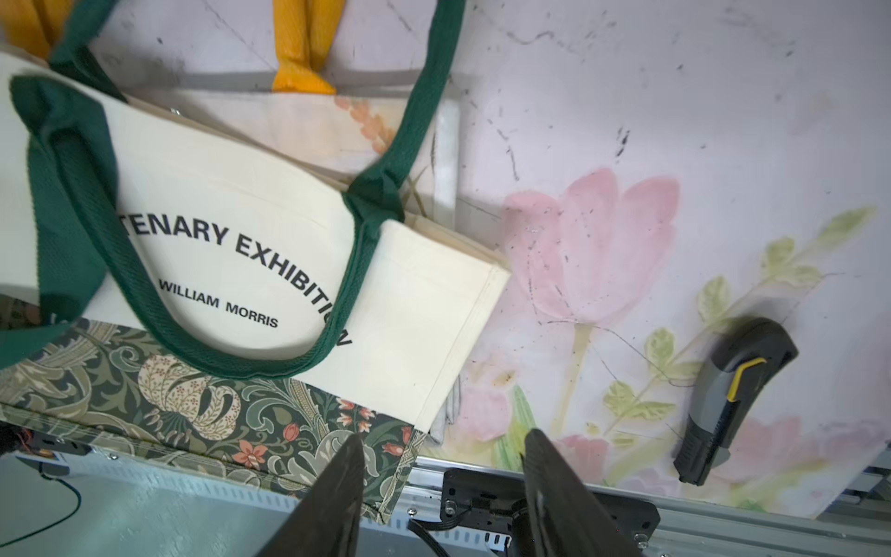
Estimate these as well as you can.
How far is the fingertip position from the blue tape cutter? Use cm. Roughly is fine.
This photo doesn't show any blue tape cutter.

is the box cutter @ (728, 390) more right than the gripper fingers
yes

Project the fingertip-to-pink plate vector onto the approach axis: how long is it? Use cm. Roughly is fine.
No pink plate in view, so I can't say.

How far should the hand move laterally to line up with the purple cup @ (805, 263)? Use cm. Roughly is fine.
I can't answer that: there isn't a purple cup in the photo.

